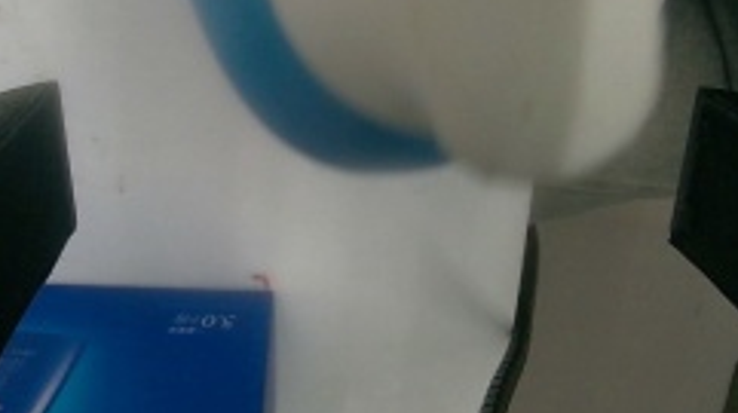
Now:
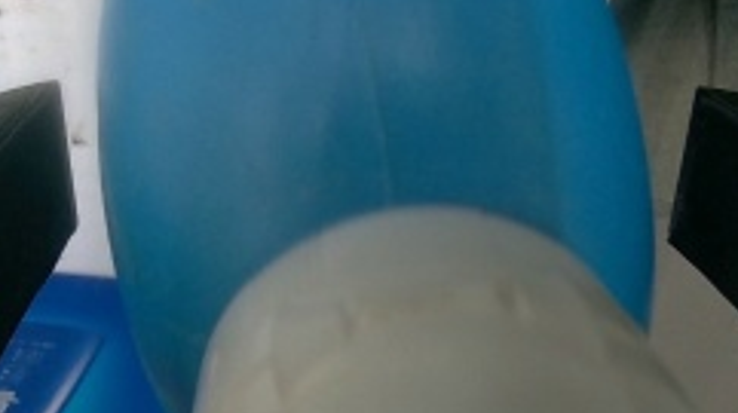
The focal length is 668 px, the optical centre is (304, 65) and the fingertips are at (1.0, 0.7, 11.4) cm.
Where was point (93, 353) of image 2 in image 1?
[75, 356]
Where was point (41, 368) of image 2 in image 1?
[23, 375]
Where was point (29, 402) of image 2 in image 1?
[12, 407]
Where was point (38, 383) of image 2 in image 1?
[21, 389]
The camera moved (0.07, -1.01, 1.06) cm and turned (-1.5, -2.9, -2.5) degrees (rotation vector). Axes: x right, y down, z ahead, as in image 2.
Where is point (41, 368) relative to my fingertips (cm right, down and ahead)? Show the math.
In image 1: (23, 375)
Lens distortion: small
Without the rotation = (23, 375) rotated by (1.5, 2.9, 2.5) degrees = (53, 337)
Parallax in y = 337 - 368 = -31 px
Pixels from centre = 337 - 65 = 272 px
Depth = (focal length * move down - pixels from centre * move ahead) / parallax = (668 * (-1.01) - 272 * 1.06) / (-31) = (-674.68 - 288.32) / (-31) = -963 / (-31) = 31.1 cm
Right of the camera ≈ -12.4 cm
Down from the camera ≈ 14.3 cm
Offset = (right, down, depth) - fingertips = (-12.4, 14.3, 31.1) - (1.0, 0.7, 11.4) = (-13.4, 13.6, 19.7) cm
Is that point where the fingertips would close? no
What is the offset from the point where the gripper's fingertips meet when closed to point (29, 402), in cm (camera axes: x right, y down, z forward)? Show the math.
In image 1: (12, 407)
Lens distortion: small
Without the rotation = (12, 407) rotated by (1.5, 2.9, 2.5) degrees = (41, 367)
Parallax in y = 367 - 402 = -35 px
Pixels from centre = 367 - 65 = 302 px
Depth = (focal length * move down - pixels from centre * move ahead) / parallax = (668 * (-1.01) - 302 * 1.06) / (-35) = (-674.68 - 320.12) / (-35) = -994.8 / (-35) = 28.4 cm
Right of the camera ≈ -11.8 cm
Down from the camera ≈ 14.5 cm
Offset = (right, down, depth) - fingertips = (-11.8, 14.5, 28.4) - (1.0, 0.7, 11.4) = (-12.8, 13.8, 17.0) cm
Is that point where the fingertips would close? no
